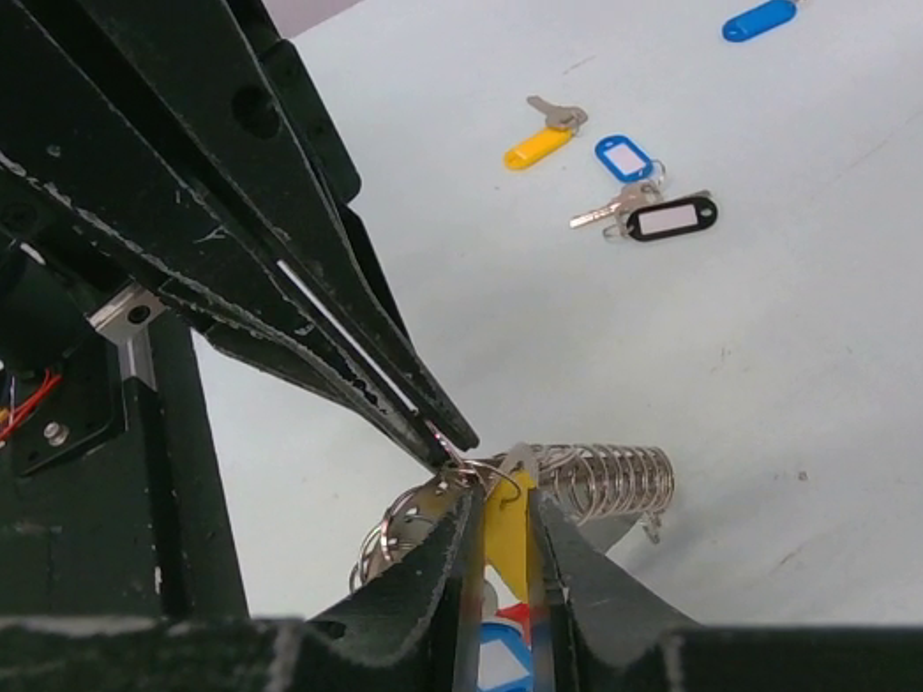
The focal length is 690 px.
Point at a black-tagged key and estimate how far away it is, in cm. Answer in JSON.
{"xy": [687, 216], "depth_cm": 37.1}
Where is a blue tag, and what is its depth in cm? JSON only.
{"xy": [616, 150], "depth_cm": 41.5}
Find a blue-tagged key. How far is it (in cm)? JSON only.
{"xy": [742, 23], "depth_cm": 44.1}
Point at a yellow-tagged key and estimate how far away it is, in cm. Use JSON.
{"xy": [562, 119], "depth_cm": 44.3}
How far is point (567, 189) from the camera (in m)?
0.412
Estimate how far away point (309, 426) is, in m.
0.373
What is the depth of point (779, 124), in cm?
39.2
